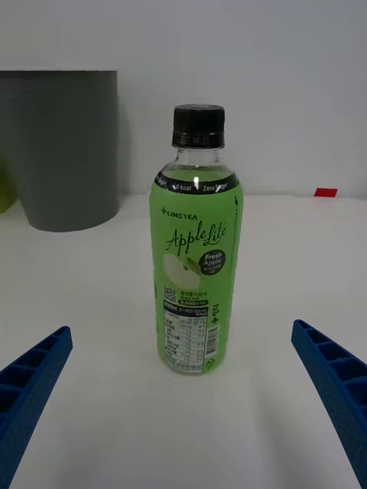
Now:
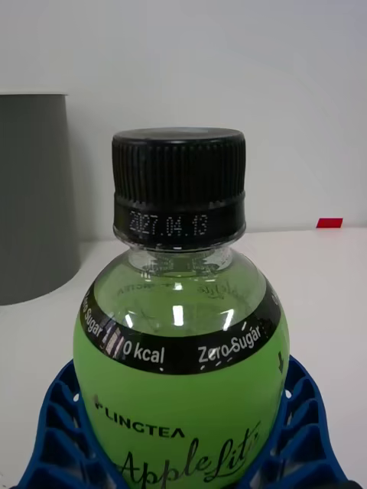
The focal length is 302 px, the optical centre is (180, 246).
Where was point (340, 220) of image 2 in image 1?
[335, 190]
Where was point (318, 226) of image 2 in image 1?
[315, 194]
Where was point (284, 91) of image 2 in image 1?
[293, 75]
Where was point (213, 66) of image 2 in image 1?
[235, 51]
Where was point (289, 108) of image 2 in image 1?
[297, 90]
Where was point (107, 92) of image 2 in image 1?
[146, 69]
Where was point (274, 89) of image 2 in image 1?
[285, 73]
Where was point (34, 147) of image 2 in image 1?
[94, 111]
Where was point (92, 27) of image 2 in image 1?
[139, 13]
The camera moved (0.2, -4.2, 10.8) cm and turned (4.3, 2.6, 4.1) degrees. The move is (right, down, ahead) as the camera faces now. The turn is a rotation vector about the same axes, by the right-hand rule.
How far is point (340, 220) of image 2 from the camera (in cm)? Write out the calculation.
Same point in image 1: (335, 190)
Lens distortion: small
With the camera's turn undone = (335, 190) rotated by (-4.3, -2.6, -4.1) degrees = (313, 204)
Shift in x = 313 - 340 = -27 px
Pixels from centre = 313 - 180 = 133 px
Depth = (focal length * move right - pixels from centre * move ahead) / shift = (302 * 0.2 - 133 * 10.8) / (-27) = (60.4 - 1436.4) / (-27) = -1376 / (-27) = 51.0 cm
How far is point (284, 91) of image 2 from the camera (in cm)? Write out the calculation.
Same point in image 1: (293, 75)
Lens distortion: too large to triangulate
Estimated depth ~ 42.4 cm
